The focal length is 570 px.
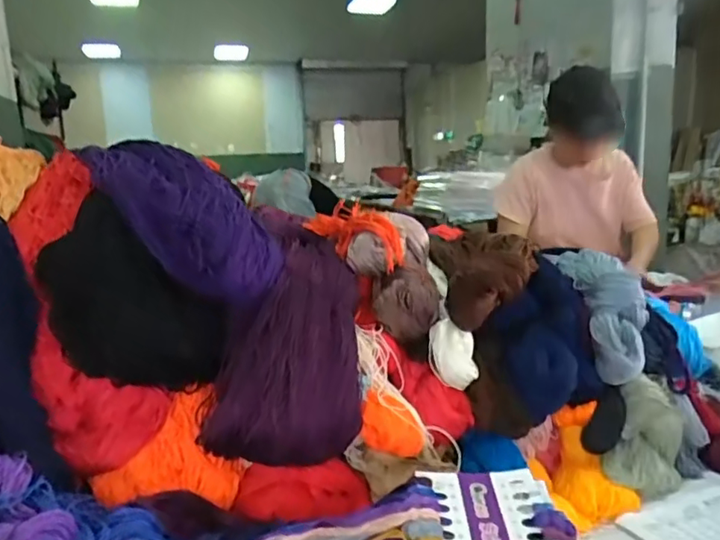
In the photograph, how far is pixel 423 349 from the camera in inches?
21.97

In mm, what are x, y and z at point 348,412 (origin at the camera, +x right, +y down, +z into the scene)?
(-11, 127, 501)

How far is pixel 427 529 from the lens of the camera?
1.167 feet

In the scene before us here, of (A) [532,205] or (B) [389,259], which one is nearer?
(B) [389,259]

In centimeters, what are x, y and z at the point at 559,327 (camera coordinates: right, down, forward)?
(20.9, 6.0, 59.1)

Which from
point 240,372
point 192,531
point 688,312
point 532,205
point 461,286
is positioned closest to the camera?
point 192,531

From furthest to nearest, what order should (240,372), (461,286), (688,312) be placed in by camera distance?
1. (688,312)
2. (461,286)
3. (240,372)

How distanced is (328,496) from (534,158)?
199.7cm

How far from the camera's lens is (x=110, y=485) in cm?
45.9

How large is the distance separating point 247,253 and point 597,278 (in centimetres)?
38.1

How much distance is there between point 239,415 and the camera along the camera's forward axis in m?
0.465

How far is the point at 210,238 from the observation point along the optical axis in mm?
496

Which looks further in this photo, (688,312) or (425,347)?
(688,312)

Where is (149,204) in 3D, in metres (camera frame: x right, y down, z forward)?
(-0.195, -0.060, 0.524)

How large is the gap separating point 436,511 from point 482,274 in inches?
8.98

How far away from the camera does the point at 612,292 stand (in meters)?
0.601

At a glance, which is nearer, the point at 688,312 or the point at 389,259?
the point at 389,259

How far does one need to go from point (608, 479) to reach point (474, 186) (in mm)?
2141

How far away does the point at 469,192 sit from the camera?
2631mm

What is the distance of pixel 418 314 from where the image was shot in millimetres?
538

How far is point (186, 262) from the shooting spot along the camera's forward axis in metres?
0.494

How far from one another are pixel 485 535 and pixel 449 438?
0.156 m

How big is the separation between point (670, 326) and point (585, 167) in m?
1.725
